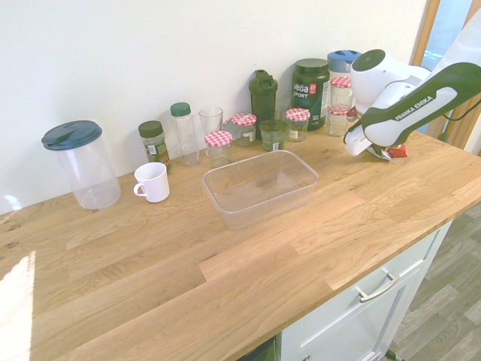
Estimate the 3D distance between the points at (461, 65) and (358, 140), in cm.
34.7
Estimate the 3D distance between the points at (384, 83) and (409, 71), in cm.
4.9
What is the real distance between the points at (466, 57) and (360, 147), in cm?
37.7
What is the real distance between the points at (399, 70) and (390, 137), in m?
0.14
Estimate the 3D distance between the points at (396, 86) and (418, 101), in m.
0.12
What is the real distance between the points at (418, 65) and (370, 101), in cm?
10.9
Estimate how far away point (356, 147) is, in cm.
77.2
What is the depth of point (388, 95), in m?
0.59
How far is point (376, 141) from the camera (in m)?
0.61
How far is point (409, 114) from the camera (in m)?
0.52
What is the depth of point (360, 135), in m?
0.75
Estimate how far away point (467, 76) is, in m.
0.41
